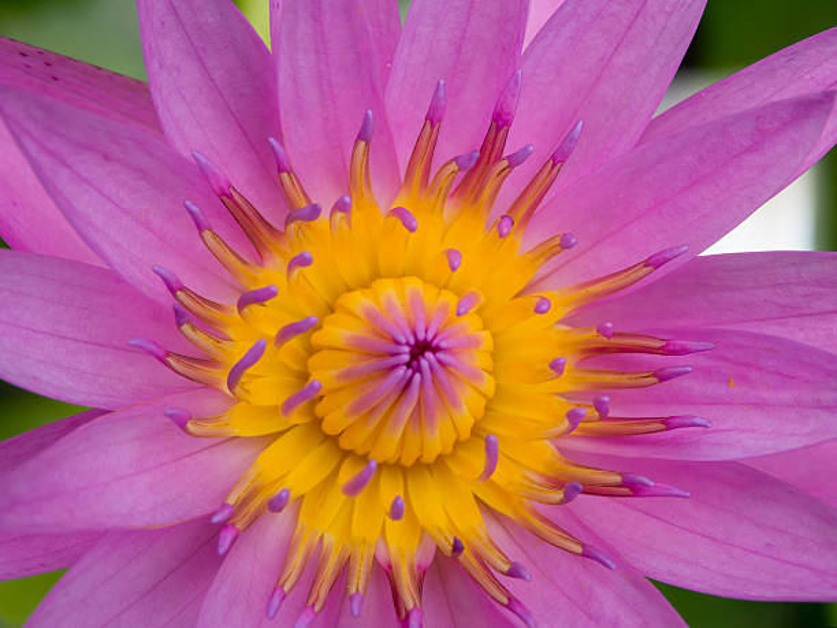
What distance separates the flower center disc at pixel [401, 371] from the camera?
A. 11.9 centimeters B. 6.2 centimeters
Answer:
A. 11.9 centimeters
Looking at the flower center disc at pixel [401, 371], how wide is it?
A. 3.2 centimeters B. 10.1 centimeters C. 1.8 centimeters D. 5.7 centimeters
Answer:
C. 1.8 centimeters
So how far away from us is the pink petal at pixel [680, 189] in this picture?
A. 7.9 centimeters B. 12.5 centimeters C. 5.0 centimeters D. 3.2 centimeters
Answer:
B. 12.5 centimeters
